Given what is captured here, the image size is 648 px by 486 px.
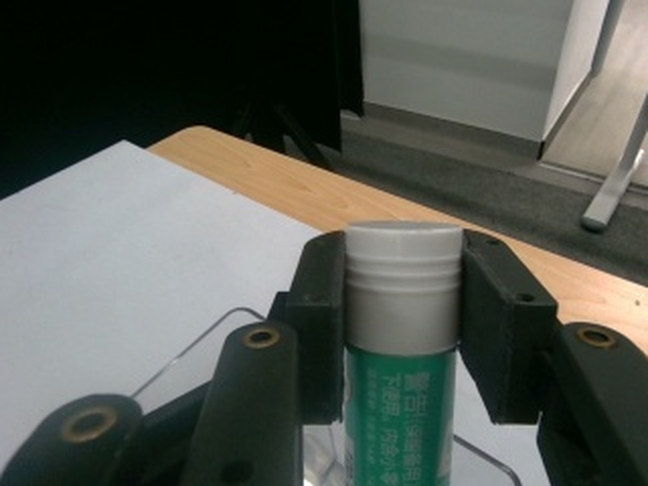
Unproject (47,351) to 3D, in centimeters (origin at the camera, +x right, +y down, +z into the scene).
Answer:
(-18.9, 7.4, 31.8)

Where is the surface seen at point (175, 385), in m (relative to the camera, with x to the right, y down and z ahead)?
(-0.057, 0.055, 0.175)

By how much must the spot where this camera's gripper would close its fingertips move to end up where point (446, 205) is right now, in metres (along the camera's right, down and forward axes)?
(0.401, -0.134, 1.363)

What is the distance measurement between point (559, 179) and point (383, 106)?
0.798 meters

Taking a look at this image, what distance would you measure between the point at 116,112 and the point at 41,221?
727mm

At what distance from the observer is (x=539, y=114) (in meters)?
1.515

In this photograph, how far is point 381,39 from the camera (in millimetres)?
1733

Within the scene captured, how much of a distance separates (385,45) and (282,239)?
1593 millimetres

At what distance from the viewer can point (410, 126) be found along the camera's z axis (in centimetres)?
186.3

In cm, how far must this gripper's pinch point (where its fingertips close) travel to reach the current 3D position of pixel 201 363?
10.7

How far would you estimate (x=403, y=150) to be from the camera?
1.755 meters

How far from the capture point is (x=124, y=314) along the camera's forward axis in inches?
13.19

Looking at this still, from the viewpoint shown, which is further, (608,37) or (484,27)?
(608,37)

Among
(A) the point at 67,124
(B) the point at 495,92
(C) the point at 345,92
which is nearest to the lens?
(A) the point at 67,124

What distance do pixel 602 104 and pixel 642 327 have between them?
6.648 feet

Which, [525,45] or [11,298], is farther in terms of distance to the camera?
[525,45]

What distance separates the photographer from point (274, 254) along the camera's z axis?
367 mm

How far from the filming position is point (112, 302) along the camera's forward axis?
346 mm

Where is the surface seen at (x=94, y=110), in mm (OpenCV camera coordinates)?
(-508, -296, 1022)

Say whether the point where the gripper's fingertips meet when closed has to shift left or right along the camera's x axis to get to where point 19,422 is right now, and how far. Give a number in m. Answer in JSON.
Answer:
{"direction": "left", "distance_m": 0.201}

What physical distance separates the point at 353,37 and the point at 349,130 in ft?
1.217

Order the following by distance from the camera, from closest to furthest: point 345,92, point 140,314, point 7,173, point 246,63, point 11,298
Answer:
point 140,314
point 11,298
point 7,173
point 246,63
point 345,92

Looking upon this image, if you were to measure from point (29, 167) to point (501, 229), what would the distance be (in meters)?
1.239

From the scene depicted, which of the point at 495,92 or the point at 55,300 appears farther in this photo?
the point at 495,92

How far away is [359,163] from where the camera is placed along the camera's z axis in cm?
172.2

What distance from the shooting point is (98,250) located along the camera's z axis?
394 mm

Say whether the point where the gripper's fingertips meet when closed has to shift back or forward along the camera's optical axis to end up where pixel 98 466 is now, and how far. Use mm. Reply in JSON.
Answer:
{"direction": "back", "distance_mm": 57}
